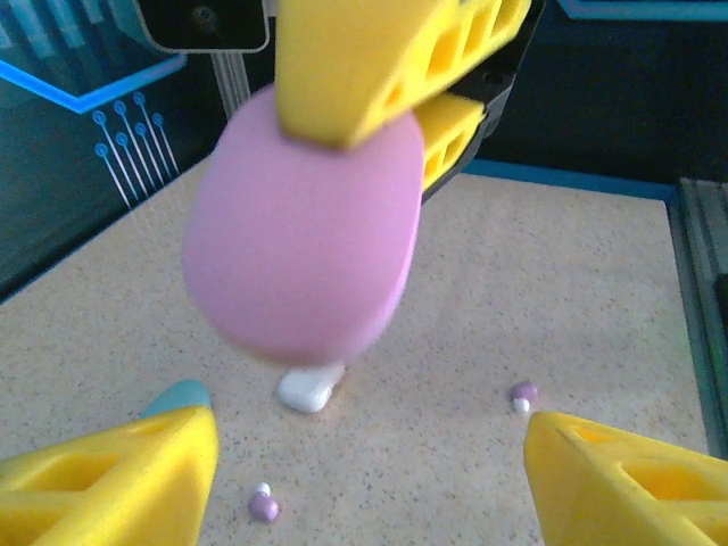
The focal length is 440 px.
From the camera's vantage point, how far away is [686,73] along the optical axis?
1.758ft

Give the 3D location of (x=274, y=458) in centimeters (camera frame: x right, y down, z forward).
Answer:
(-7.0, 14.6, 34.5)

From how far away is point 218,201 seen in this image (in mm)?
74

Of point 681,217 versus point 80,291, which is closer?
point 80,291

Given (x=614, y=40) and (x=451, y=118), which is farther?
(x=614, y=40)

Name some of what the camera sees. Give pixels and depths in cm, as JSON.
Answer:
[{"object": "charging case", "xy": [298, 245], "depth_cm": 7.0}]

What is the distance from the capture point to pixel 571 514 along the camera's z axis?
70 mm

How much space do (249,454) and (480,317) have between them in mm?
248

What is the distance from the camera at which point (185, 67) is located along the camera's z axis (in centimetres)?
71.0

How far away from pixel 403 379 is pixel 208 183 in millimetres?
340

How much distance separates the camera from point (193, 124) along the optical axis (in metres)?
0.751

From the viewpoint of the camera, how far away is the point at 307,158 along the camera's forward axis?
76mm

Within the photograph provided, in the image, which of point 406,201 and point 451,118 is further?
point 451,118

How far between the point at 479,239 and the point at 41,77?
55.8cm

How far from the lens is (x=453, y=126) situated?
0.118 m

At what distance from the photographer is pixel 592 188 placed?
2.059ft

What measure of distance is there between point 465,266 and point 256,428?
281 millimetres

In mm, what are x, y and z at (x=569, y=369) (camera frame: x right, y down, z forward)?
(181, 85, 389)
